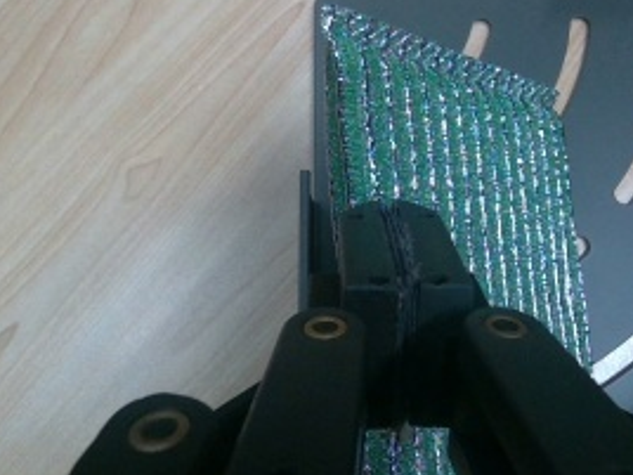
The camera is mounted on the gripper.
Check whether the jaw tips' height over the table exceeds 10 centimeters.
no
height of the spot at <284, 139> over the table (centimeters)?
Measured up from the table, the spot at <284, 139> is at 0.0 centimeters.
